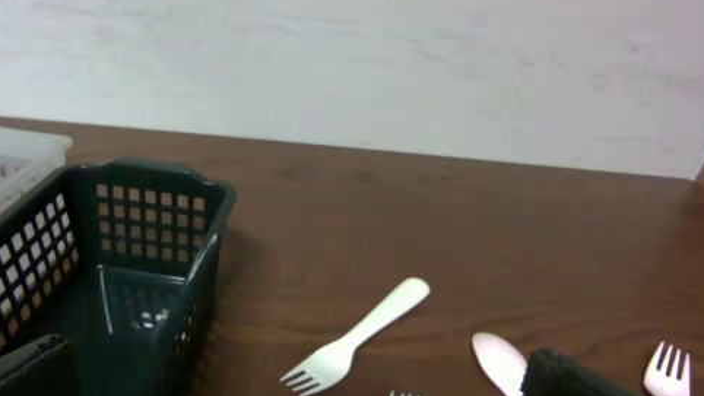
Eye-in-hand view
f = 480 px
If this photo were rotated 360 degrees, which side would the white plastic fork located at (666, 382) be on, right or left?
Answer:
Right
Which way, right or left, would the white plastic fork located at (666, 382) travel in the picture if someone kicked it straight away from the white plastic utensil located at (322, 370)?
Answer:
Right
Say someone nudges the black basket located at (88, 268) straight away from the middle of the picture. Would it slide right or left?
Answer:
Left
